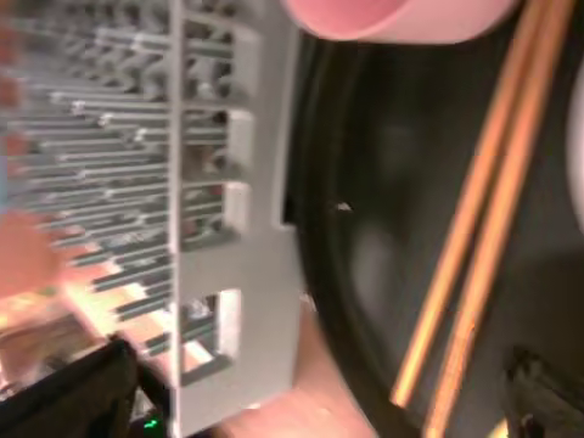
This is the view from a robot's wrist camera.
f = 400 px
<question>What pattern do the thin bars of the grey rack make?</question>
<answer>Rows of parallel lines</answer>
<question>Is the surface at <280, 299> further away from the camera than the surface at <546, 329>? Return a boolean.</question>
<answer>True</answer>
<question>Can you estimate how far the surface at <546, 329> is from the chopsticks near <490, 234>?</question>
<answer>~50 mm.</answer>
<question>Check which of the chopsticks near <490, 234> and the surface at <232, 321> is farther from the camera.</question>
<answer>The surface at <232, 321>.</answer>
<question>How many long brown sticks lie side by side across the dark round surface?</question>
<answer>Two</answer>
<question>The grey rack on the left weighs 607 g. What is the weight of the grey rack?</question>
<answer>607 g</answer>
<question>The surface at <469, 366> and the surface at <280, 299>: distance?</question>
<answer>~130 mm.</answer>
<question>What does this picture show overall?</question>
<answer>A blurry close-up of a dark round tray or pan holding slender wooden sticks and a smooth pink item, next to a grey rack.</answer>
